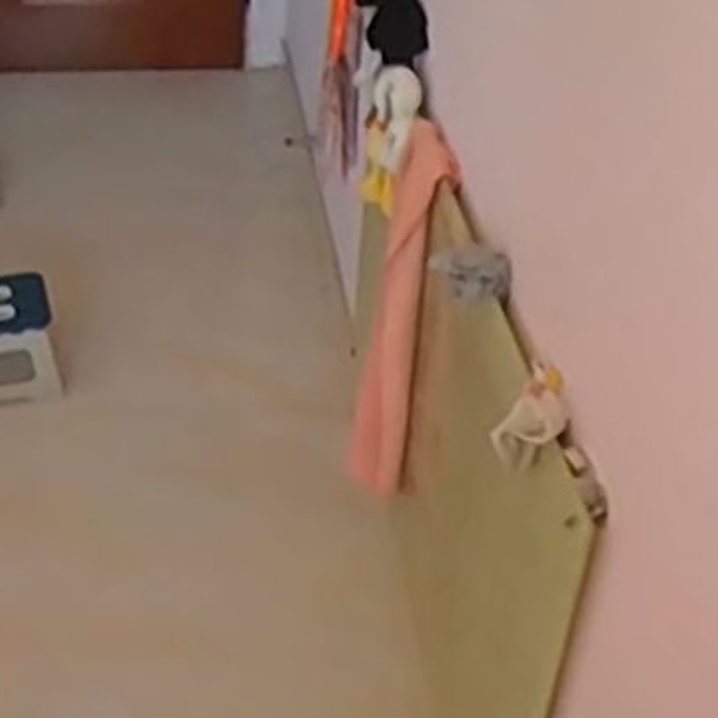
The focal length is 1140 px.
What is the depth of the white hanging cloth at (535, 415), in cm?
107.7
